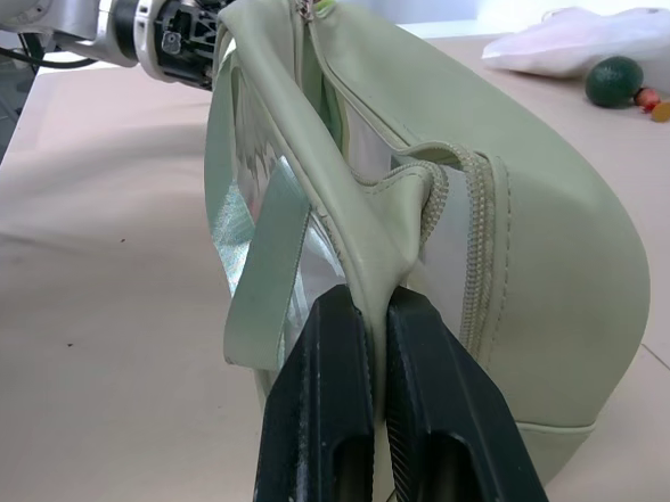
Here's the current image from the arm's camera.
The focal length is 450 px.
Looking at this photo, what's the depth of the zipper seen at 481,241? Approximately 9.9 cm.
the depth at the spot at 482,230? I'd estimate 9.8 cm.
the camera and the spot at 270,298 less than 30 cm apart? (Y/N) Y
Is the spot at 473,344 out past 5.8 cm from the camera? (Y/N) Y
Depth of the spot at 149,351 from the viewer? 24.2 cm, roughly.
